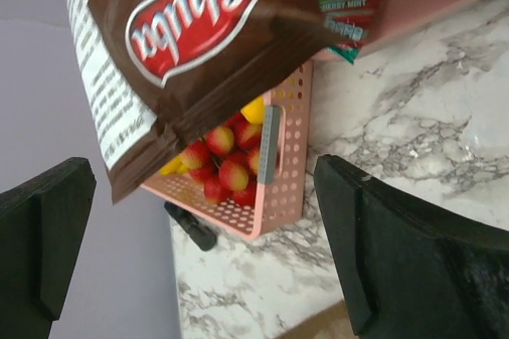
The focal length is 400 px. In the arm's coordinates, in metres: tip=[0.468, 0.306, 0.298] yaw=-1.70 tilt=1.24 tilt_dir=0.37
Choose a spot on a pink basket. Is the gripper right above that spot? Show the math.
Pink basket: at (279, 202)
Spot straight below the gripper: (496, 160)
Gap right in the image: about -0.197 m
Gap up in the image: about -0.046 m
Image right, in the arm's axes = (cos(yaw), sin(yaw)) = (cos(-1.70), sin(-1.70)) = (-0.129, -0.992)
Image up, in the arm's axes = (-sin(yaw), cos(yaw)) = (0.992, -0.129)
Move = gap right * image right + gap up * image up = -0.197 * (-0.129, -0.992) + (-0.046) * (0.992, -0.129) = (-0.020, 0.201) m
Target = tip + move = (0.468, 0.306) + (-0.020, 0.201) = (0.448, 0.507) m
Length of the move = sqrt((-0.020)^2 + 0.201^2) = 0.202 m
Lined up (within 0.02 m)? 0.202 >= 0.02, so no
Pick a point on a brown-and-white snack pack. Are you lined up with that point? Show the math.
Brown-and-white snack pack: at (193, 9)
Spot straight below the gripper: (496, 160)
Gap right in the image: about 0.022 m (as if seen from straight overhead; perspective puts the point's pixel left of the landing spot)
Gap up in the image: about 0.050 m
Image right, in the arm's axes = (cos(yaw), sin(yaw)) = (cos(-1.70), sin(-1.70)) = (-0.129, -0.992)
Image up, in the arm's axes = (-sin(yaw), cos(yaw)) = (0.992, -0.129)
Move = gap right * image right + gap up * image up = 0.022 * (-0.129, -0.992) + 0.050 * (0.992, -0.129) = (0.047, -0.028) m
Target = tip + move = (0.468, 0.306) + (0.047, -0.028) = (0.515, 0.278) m
Length of the move = sqrt(0.047^2 + (-0.028)^2) = 0.055 m
Lined up (within 0.02 m)? 0.055 >= 0.02, so no
